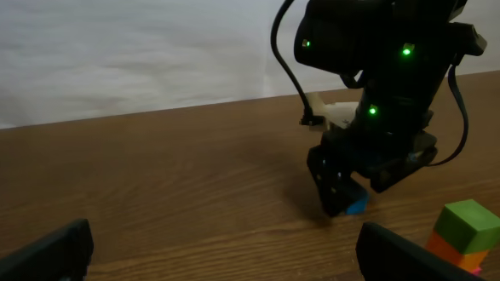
TCP lateral offset to the green cube - 17.9 cm right.
forward reach from fingertips to the green cube - 9.5 cm.
